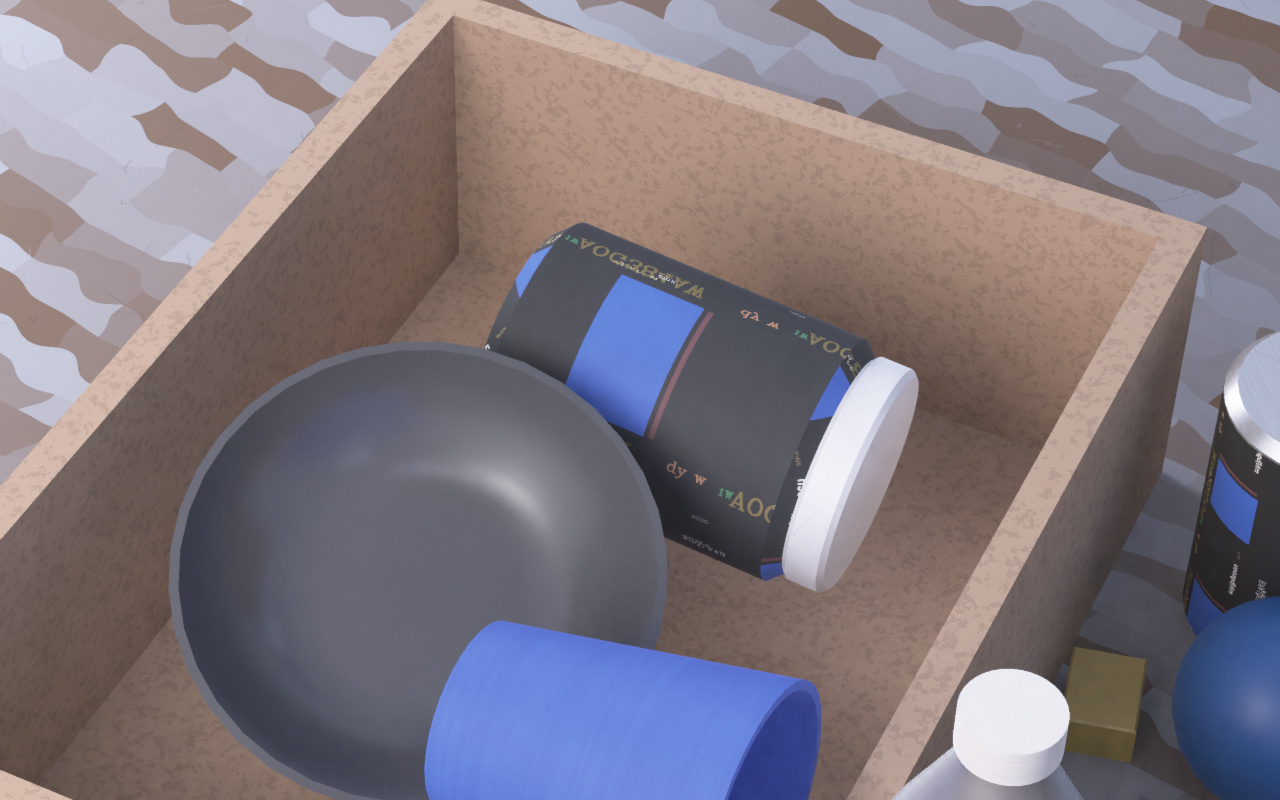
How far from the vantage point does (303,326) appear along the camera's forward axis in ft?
3.836

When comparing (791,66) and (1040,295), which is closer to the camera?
(1040,295)

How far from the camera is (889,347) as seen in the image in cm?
121.3

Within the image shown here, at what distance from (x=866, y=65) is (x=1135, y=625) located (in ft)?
1.069

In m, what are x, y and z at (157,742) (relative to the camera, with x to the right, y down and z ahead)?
(-0.163, 0.116, 1.104)

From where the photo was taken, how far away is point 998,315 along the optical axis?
3.866 feet

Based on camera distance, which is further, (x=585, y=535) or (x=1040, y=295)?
(x=1040, y=295)

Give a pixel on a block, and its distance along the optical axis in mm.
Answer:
(1103,703), 1106 mm

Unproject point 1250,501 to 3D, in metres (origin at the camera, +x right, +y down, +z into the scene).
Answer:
(0.202, 0.034, 1.084)

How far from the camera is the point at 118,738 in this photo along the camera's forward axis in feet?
3.623

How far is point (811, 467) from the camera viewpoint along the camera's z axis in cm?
103.7

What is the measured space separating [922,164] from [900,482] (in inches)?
4.88

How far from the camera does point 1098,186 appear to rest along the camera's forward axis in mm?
1326

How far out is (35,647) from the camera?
1.055 m

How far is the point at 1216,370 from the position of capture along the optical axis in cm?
125.0

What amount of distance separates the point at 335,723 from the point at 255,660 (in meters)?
0.032

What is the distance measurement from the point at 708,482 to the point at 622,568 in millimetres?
42

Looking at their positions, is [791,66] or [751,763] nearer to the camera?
[751,763]
